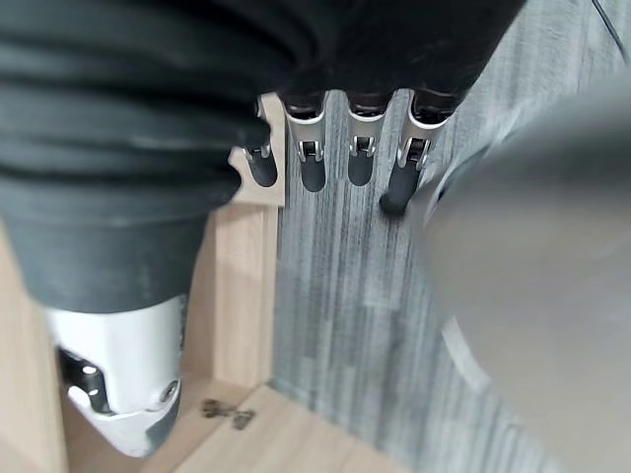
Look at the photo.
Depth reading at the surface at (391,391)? approx. 68.0 centimetres
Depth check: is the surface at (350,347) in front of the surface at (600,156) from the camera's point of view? no
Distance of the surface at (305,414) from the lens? approx. 66.5 centimetres
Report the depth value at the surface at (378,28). approx. 6.0 centimetres
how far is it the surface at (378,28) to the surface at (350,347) approx. 69.2 centimetres
